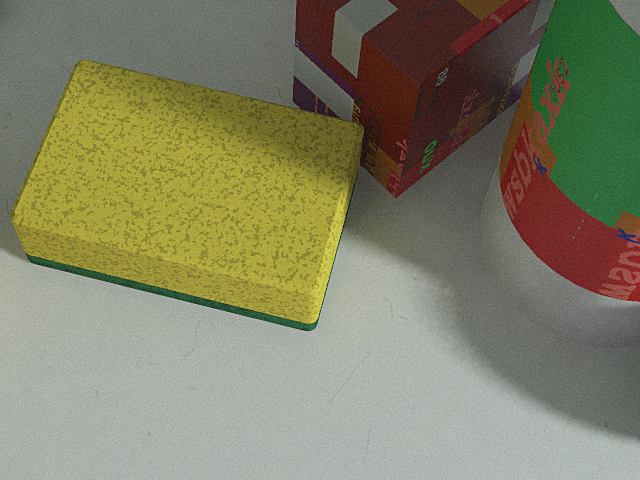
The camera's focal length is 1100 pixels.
[INFO] the sponge at x=190, y=193 span across (mm): 76
[INFO] est. length of the sponge at x=190, y=193 (mm): 108
